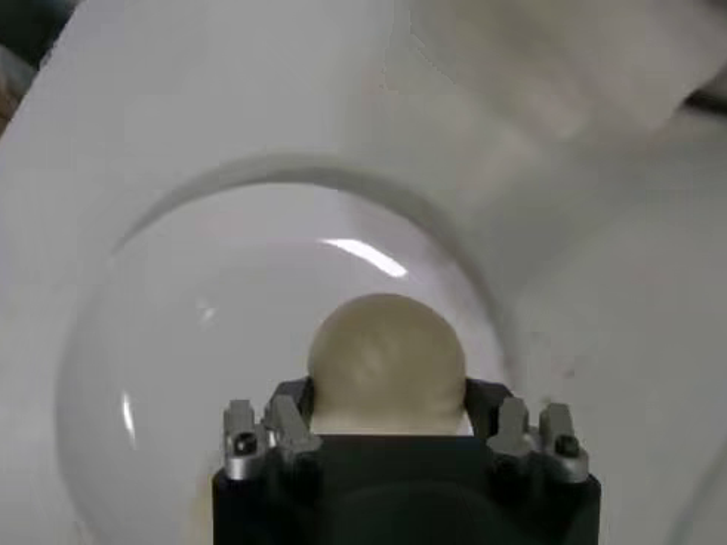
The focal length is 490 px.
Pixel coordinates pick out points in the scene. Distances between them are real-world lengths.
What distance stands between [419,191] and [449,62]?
0.098m

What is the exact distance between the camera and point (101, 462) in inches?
14.00

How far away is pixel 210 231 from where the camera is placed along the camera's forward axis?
0.344 metres

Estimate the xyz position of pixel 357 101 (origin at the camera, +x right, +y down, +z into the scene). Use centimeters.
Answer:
(-0.5, -12.7, 36.0)

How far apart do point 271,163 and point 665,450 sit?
15.56 inches

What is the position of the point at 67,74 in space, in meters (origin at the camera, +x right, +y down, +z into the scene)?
(-0.211, -0.140, 0.344)

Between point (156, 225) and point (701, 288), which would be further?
point (701, 288)

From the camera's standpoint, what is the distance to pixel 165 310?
0.353 m

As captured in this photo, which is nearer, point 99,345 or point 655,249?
point 99,345

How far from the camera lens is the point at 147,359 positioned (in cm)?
35.6

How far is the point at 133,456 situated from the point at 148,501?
1.41 inches

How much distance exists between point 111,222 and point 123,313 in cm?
6.7

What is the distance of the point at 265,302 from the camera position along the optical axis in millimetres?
361

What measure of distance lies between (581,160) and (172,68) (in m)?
0.314

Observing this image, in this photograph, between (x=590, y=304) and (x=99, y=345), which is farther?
(x=590, y=304)

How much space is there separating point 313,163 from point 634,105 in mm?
252

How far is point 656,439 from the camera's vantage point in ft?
1.304

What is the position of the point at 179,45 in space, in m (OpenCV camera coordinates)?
(-0.132, -0.163, 0.348)

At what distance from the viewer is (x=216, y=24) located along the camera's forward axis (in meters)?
0.348

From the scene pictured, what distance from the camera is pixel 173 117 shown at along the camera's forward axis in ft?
1.152

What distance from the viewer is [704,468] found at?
15.81 inches
